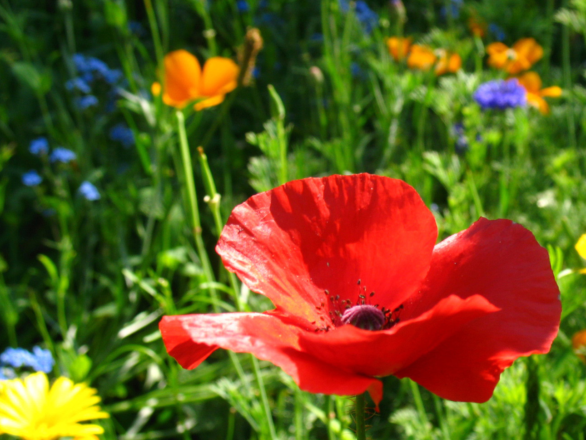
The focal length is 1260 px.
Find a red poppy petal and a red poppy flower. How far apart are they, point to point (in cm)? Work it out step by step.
Red poppy petal: pixel (330, 242), depth ≈ 24.3 cm
Red poppy flower: pixel (377, 291), depth ≈ 24.6 cm
Difference across the image ≈ 1.3 cm
Depth difference = 24.6 - 24.3 = 0.3 cm
Total distance = √(difference across the image² + depth difference²) = √(1.3² + 0.3²) = 1.3 cm
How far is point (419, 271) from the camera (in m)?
0.241
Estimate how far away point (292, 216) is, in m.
0.238
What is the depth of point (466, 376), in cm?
22.2
